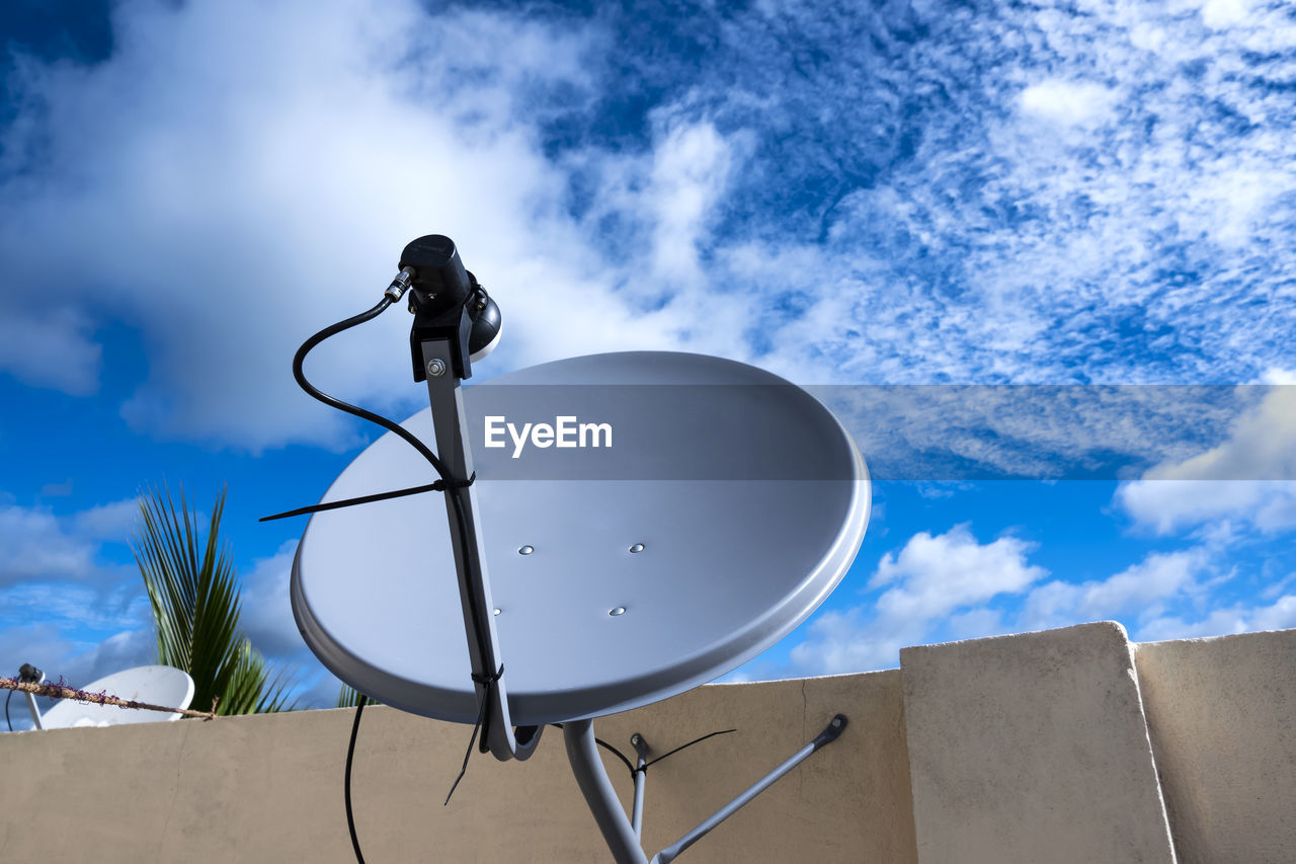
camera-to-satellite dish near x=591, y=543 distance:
1.70 m
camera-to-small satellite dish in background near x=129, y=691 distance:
4.02 m
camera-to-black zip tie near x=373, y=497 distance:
1.23 m
